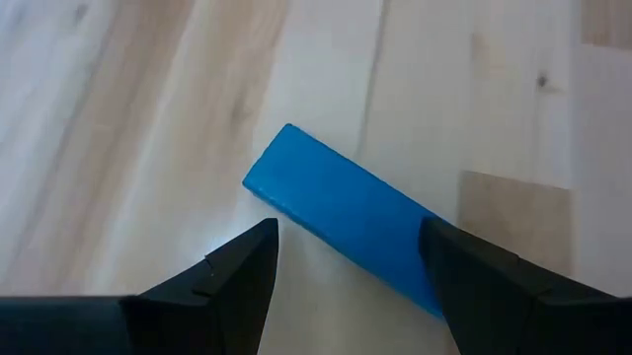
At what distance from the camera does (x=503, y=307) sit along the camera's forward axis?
0.208 feet

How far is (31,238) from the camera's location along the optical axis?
0.115m

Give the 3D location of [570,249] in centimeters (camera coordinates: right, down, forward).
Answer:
(9.4, 2.6, 11.8)

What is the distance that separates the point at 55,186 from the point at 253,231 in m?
0.085

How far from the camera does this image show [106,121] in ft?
0.411

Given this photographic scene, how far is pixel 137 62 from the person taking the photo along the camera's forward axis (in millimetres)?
131

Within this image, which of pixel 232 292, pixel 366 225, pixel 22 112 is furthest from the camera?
pixel 22 112

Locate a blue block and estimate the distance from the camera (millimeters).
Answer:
[336, 202], 107 millimeters

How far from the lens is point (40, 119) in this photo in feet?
0.409

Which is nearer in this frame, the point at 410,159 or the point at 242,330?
the point at 242,330

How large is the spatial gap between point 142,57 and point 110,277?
0.088 metres

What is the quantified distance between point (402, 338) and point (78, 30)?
178mm

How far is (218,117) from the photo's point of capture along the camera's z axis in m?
0.127

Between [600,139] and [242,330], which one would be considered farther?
[600,139]

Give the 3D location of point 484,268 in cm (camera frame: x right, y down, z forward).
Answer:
(3.7, 1.9, 7.0)

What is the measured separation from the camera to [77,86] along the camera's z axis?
0.128 metres

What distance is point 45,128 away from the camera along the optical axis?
124 mm

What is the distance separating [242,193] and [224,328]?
63 mm
